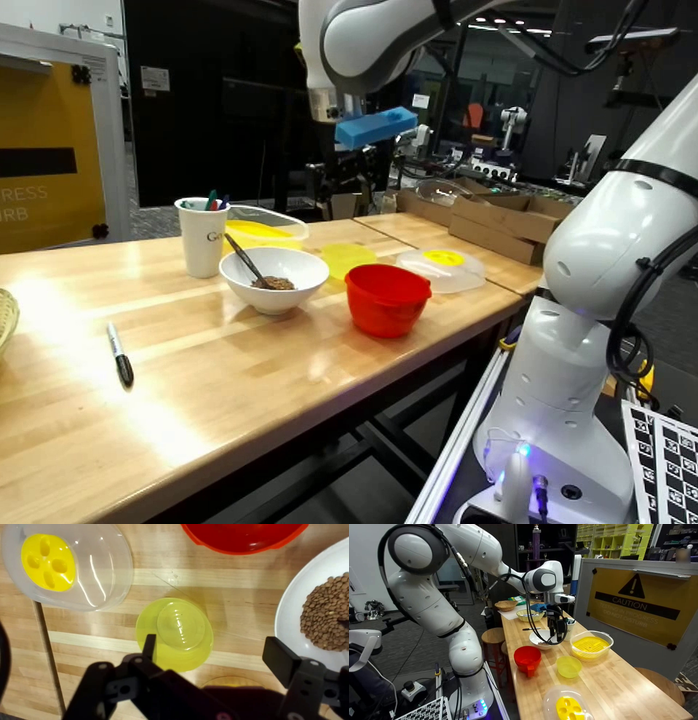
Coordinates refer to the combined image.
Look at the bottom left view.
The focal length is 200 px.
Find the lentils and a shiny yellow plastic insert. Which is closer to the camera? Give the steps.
Lentils: pixel (321, 617), depth ≈ 25.1 cm
Shiny yellow plastic insert: pixel (49, 562), depth ≈ 30.8 cm
Comparison: 25.1 < 30.8
Closer: lentils
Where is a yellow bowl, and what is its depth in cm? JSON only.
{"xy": [177, 633], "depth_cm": 34.0}
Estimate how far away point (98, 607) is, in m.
0.341
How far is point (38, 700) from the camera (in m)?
0.544
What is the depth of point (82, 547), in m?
0.318
